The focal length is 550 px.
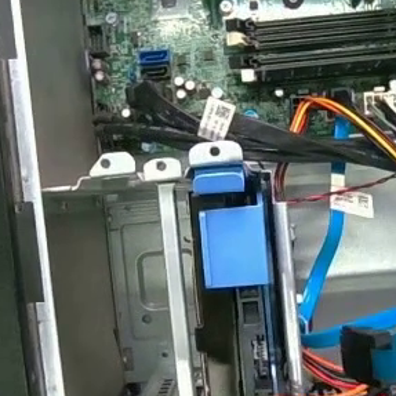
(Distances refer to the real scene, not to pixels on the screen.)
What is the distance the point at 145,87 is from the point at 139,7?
0.077 meters

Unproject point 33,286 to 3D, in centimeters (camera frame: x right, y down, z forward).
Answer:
(-5.2, 2.8, 17.7)

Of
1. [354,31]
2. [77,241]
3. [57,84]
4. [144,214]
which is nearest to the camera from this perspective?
[57,84]

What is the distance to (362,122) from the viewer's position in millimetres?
266

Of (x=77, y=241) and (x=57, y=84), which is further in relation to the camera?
(x=77, y=241)

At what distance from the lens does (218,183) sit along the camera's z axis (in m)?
0.176

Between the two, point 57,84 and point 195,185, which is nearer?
point 195,185

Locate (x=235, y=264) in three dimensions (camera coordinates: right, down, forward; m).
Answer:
(0.012, 0.022, 0.180)

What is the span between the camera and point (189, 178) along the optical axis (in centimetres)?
18.5

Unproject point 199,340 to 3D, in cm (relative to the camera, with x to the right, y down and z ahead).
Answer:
(0.1, 4.9, 18.7)

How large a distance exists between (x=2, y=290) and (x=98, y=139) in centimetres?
15.8

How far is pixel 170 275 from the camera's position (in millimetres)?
186

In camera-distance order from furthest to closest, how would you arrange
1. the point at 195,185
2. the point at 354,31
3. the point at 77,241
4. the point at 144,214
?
the point at 144,214, the point at 354,31, the point at 77,241, the point at 195,185

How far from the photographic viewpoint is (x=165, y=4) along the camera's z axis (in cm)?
32.3

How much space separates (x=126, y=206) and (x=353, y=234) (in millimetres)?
141

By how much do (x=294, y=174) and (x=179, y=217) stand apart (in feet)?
0.466

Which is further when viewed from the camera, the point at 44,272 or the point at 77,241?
the point at 77,241

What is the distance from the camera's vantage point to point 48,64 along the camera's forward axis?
249mm

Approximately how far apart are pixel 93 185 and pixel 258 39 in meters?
0.161

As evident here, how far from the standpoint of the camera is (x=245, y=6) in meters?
0.320

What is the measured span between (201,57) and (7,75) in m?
0.163

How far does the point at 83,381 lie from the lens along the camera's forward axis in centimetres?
24.9

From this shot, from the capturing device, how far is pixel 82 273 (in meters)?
0.280
